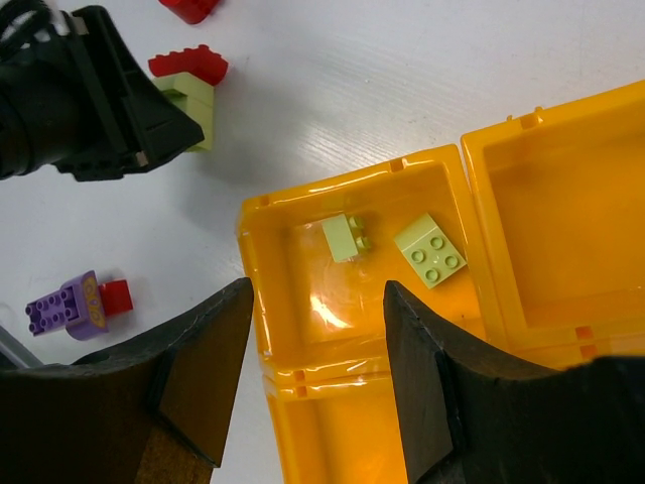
(1) To crop the yellow-green lego at x=424, y=244 out of this picture while leaving the red lego at x=203, y=63 in, which edge, left or right, should the crop come from?
Solution: Right.
(2) If someone who confuses left with right were asked to point at the object on the right here, which would they point at, the yellow-green lego at x=424, y=244 or the red lego at x=203, y=63?
Solution: The red lego.
